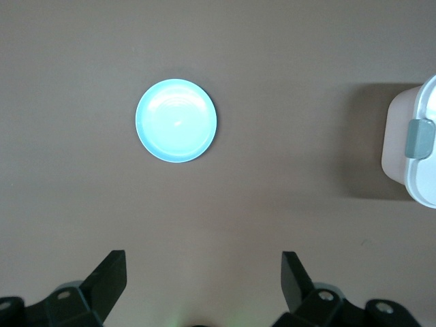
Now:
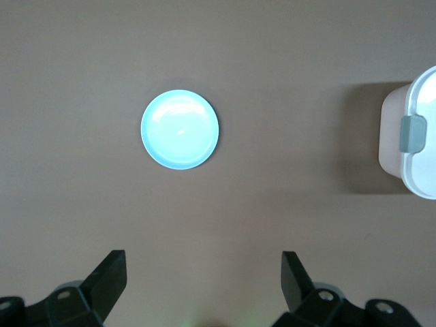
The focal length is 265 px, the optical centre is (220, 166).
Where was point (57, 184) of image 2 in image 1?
[47, 171]
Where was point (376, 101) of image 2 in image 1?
[383, 102]
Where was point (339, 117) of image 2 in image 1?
[343, 117]
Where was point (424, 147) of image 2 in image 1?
[430, 153]
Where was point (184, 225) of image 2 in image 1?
[176, 220]
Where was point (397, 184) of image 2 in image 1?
[399, 191]
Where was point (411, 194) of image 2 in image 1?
[413, 201]
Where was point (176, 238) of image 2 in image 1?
[167, 233]
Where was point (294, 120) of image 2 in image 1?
[296, 117]
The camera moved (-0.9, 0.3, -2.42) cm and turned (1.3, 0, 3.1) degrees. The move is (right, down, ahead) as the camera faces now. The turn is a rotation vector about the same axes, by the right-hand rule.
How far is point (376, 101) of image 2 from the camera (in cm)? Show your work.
In image 1: (383, 102)
Lens distortion: small
Corrected for the turn = (383, 102) rotated by (-1.3, 0, -3.1) degrees = (379, 100)
Parallax in x = 379 - 376 = 3 px, too small to triangulate
Depth: about 59.9 cm
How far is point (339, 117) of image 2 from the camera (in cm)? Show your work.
In image 1: (343, 117)
Lens distortion: small
Corrected for the turn = (343, 117) rotated by (-1.3, 0, -3.1) degrees = (340, 117)
Parallax in x = 340 - 339 = 1 px, too small to triangulate
Depth: about 60.9 cm
